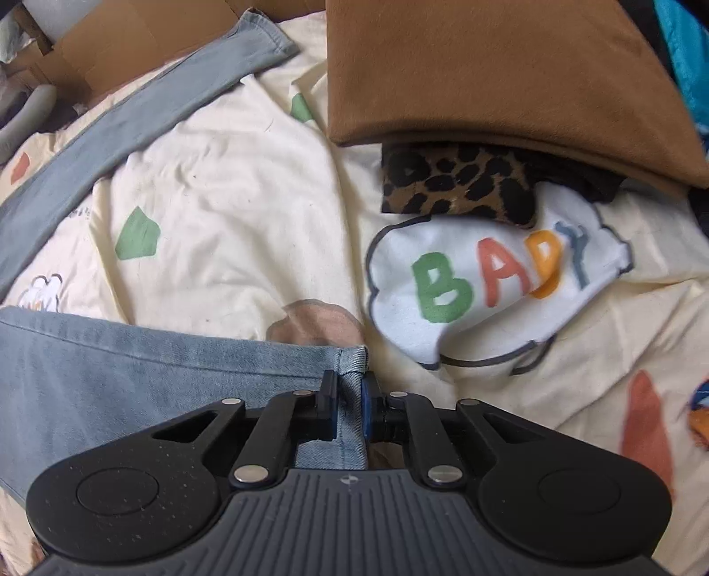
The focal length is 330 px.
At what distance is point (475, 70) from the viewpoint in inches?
5.34

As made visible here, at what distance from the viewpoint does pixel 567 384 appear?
144 mm

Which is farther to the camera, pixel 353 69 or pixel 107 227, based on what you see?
pixel 107 227

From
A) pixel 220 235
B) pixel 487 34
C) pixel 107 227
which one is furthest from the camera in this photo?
pixel 107 227

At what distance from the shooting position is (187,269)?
0.216 metres

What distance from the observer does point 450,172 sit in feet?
0.576

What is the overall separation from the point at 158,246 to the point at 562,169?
29.7 centimetres

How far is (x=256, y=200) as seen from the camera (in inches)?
8.66

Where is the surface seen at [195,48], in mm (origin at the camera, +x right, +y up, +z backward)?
(-270, 437, -400)

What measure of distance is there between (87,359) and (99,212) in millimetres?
170

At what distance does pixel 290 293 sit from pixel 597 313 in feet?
0.586

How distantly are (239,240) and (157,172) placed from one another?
0.160 meters

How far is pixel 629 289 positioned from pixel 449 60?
166 millimetres

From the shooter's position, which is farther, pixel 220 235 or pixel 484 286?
pixel 220 235

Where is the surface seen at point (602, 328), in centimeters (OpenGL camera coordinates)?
(14.0, -1.7, -14.1)

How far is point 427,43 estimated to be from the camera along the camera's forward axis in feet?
0.458

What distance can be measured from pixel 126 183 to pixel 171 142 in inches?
2.65

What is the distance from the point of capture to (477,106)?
5.51 inches

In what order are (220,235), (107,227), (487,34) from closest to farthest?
(487,34) → (220,235) → (107,227)

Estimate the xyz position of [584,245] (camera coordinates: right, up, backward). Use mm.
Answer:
(143, 32, -159)

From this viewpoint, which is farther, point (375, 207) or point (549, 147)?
point (375, 207)

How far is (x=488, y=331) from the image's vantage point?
156 mm

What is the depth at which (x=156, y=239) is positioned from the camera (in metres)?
0.234
